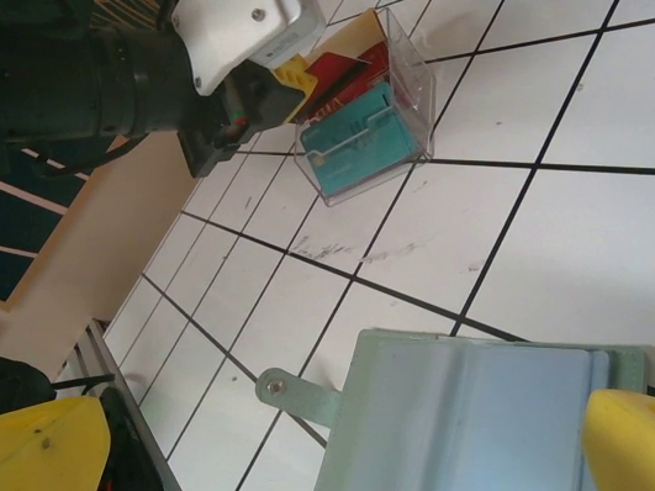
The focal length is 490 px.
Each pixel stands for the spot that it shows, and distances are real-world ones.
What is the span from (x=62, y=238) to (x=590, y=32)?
0.662 m

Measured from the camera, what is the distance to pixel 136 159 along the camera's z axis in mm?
698

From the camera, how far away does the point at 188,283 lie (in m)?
0.541

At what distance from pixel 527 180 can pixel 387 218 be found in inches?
4.10

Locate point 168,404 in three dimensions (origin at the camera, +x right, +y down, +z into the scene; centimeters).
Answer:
(-14.4, 14.3, 44.3)

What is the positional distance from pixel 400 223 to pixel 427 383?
0.123m

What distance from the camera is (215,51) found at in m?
0.255

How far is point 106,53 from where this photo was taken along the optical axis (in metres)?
0.245

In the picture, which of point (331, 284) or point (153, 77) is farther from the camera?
point (331, 284)

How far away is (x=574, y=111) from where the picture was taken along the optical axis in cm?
27.9

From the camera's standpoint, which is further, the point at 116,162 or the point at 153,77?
the point at 116,162

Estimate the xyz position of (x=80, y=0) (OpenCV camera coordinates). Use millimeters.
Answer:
(-114, -113, 222)

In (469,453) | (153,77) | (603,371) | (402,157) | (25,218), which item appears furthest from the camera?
(25,218)

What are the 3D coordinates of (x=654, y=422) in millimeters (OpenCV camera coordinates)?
(50, 27, 74)

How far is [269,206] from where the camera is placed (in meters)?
0.494

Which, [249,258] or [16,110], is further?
[249,258]

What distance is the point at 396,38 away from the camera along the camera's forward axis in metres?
0.377

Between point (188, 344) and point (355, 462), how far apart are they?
10.22 inches

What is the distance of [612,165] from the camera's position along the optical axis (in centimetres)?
24.4

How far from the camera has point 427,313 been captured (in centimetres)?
28.3

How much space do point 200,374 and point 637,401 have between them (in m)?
0.395

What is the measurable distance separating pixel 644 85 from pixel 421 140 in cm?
14.1

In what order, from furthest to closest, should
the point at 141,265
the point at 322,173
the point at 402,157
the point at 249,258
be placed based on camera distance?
the point at 141,265
the point at 249,258
the point at 322,173
the point at 402,157
